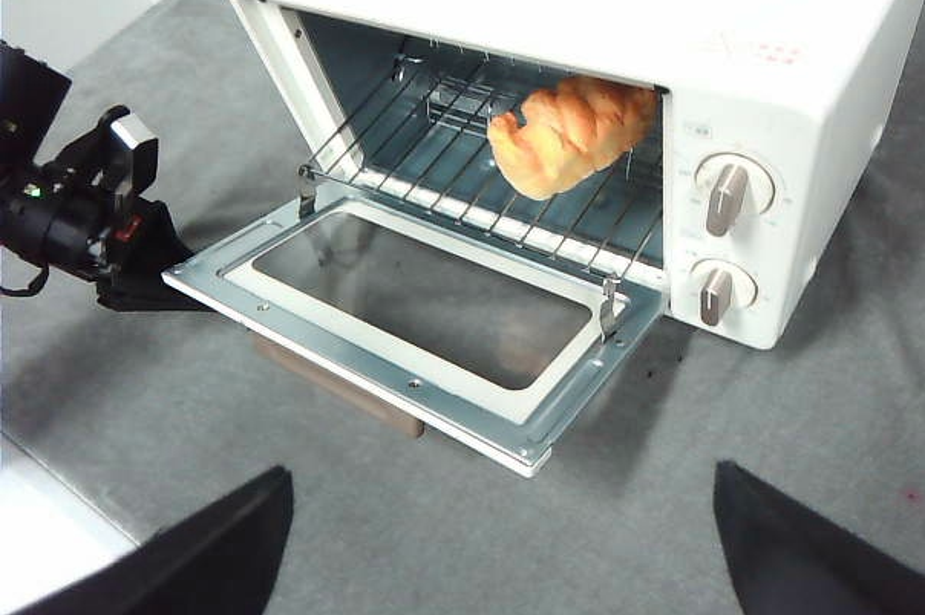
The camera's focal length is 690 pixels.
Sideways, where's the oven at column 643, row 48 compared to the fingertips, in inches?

Right by 2.5 inches

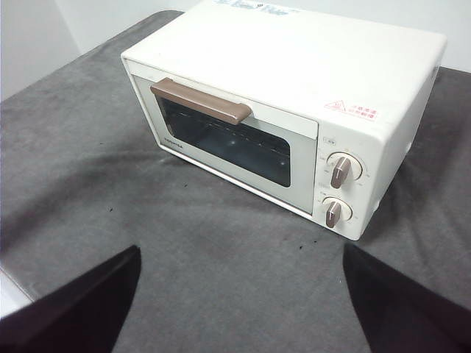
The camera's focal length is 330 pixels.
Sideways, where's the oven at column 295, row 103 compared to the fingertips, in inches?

Right by 2.2 inches

